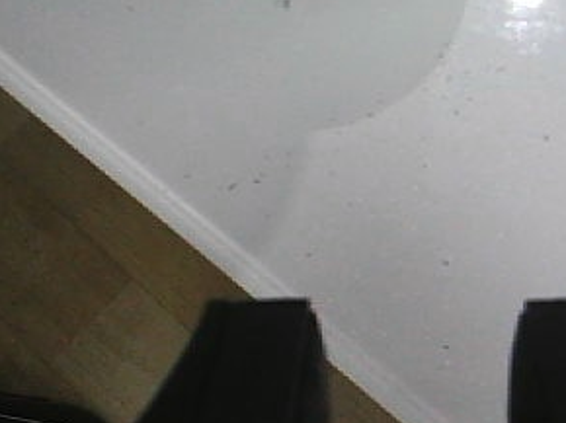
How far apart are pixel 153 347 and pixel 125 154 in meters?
0.818

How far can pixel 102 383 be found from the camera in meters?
1.146

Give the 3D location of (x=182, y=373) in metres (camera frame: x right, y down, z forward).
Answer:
(-0.010, 0.016, 0.100)

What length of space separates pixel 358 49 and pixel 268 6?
0.040 m

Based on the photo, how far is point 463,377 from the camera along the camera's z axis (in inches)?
12.66

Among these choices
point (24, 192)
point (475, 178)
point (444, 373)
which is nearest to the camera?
point (444, 373)

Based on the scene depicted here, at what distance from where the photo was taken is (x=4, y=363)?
116.4 cm

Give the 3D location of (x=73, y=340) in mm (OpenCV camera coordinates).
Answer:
(-237, 145, 1165)

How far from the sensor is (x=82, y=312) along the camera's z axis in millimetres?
1175

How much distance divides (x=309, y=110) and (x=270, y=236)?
51 mm

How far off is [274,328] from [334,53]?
0.271 m

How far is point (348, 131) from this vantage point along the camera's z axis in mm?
354

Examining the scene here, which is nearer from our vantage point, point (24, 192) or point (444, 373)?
point (444, 373)

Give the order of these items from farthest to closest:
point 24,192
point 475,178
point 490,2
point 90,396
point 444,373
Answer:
point 24,192 > point 90,396 > point 490,2 > point 475,178 > point 444,373

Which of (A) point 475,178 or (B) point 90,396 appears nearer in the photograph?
(A) point 475,178

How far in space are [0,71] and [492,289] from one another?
201 mm

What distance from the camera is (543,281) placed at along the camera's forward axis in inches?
12.97

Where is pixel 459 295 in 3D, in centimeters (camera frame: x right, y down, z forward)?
(6.1, 2.9, 33.1)

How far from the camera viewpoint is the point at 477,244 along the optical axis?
1.103ft

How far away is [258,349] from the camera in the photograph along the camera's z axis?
10.1cm

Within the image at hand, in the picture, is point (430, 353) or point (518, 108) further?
point (518, 108)

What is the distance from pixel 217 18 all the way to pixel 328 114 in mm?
60

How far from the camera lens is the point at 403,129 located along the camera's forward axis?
352 millimetres
